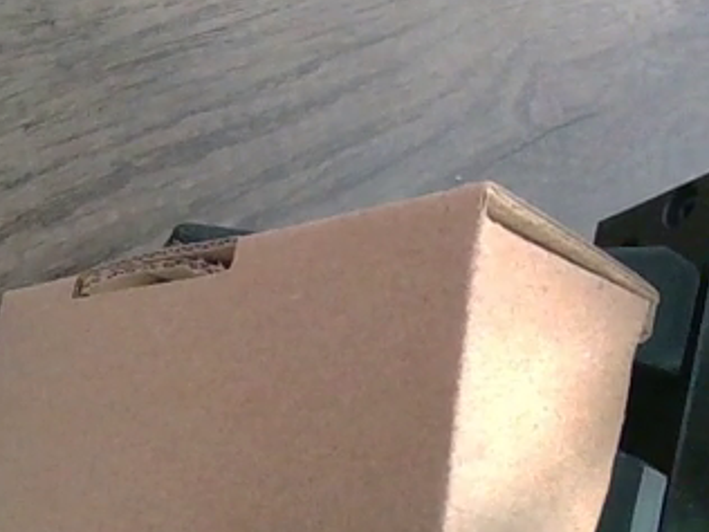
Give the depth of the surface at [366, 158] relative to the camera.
About 10.1 inches.
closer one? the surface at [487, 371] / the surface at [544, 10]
The surface at [487, 371].
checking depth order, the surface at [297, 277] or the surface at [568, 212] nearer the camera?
The surface at [297, 277].
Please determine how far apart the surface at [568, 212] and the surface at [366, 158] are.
About 4.1 inches.
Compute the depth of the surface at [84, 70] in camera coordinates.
About 7.8 inches.
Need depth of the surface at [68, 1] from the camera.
About 7.7 inches.
